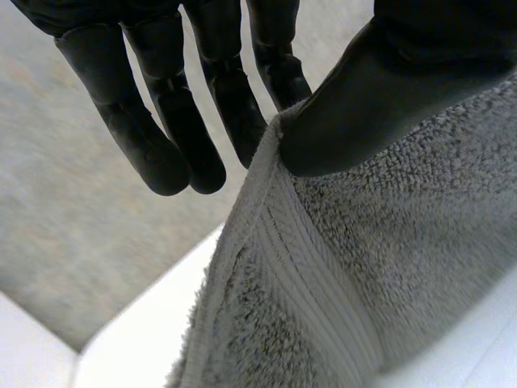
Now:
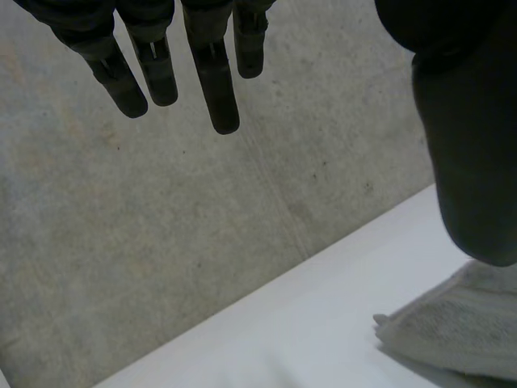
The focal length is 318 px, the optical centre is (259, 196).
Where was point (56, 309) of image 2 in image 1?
[64, 258]
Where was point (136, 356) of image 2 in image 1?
[151, 282]
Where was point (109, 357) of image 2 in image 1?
[126, 287]
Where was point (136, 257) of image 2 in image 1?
[126, 196]
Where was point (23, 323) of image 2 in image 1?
[36, 276]
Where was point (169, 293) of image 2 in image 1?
[166, 222]
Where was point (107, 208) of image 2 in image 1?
[84, 154]
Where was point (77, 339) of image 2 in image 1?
[93, 278]
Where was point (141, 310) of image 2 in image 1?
[145, 243]
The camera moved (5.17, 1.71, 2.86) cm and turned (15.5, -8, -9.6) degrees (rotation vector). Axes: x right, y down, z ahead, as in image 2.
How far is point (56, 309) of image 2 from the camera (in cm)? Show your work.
Match in image 1: (64, 258)
Lens distortion: small
With the camera's turn undone = (64, 258) rotated by (-15.5, 8, 9.6) degrees = (94, 314)
Shift in x = 94 − 56 = 38 px
Pixels from centre = 94 − 259 = -165 px
Depth = (focal length × move right − pixels from centre × move ahead) ÷ shift = (318 × 5.17 − (-165) × 2.86) ÷ 38 = (1644.06 − (-471.9)) ÷ 38 = 2115.96 ÷ 38 = 55.7 cm
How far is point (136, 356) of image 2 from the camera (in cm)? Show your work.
Match in image 1: (151, 282)
Lens distortion: small
With the camera's turn undone = (151, 282) rotated by (-15.5, 8, 9.6) degrees = (169, 360)
Shift in x = 169 − 136 = 33 px
Pixels from centre = 169 − 259 = -90 px
Depth = (focal length × move right − pixels from centre × move ahead) ÷ shift = (318 × 5.17 − (-90) × 2.86) ÷ 33 = (1644.06 − (-257.4)) ÷ 33 = 1901.46 ÷ 33 = 57.6 cm
